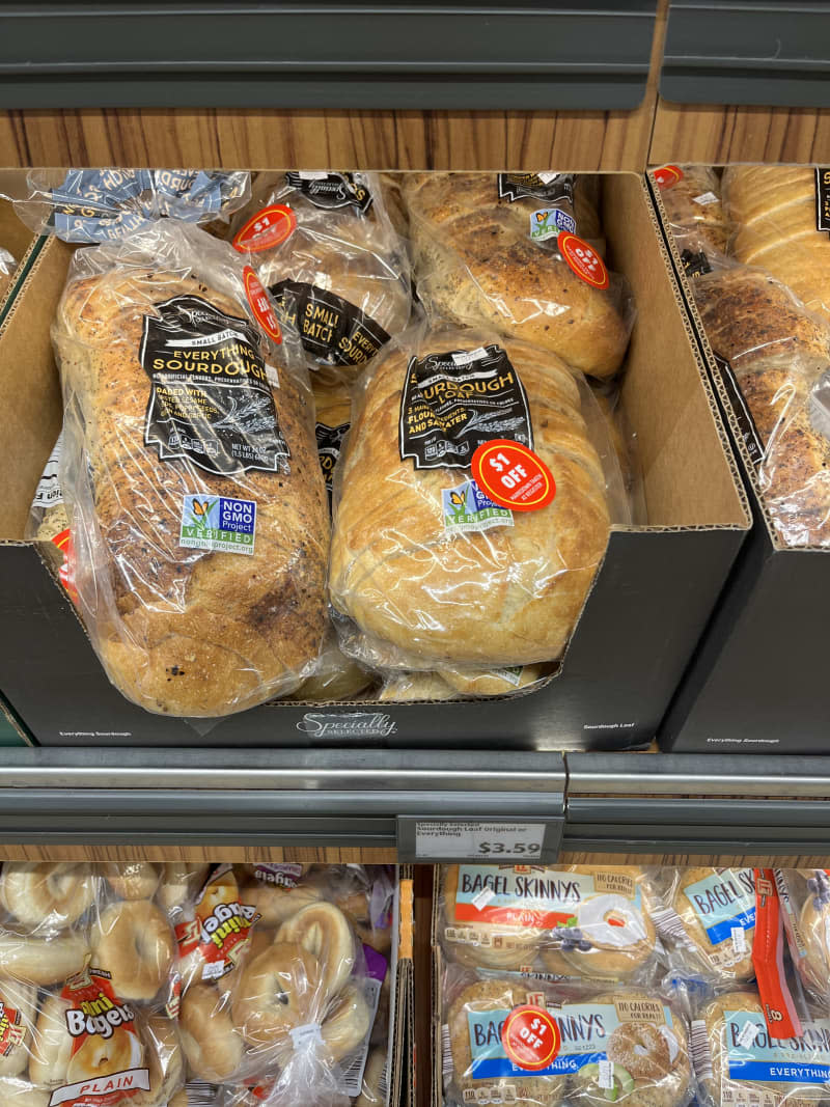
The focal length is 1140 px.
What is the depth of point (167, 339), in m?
0.584
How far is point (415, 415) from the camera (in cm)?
58.3
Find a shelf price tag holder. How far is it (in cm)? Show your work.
Pixel: (479, 839)
Edges: (397, 839), (561, 839)
Size in the image = 561 - 397 = 164 px
Real size ≈ 8.7 cm
Distance = focal length · real size / size in the image = 1140 · 8.7 / 164 = 60.5 cm
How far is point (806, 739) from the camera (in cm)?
58.6
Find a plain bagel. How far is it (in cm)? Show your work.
Pixel: (135, 947)
Edges: (129, 901), (143, 1000)
Size in the image = √((143 - 129)² + (1000 - 901)²) = 100 px
Real size ≈ 6.6 cm
Distance = focal length · real size / size in the image = 1140 · 6.6 / 100 = 75.2 cm
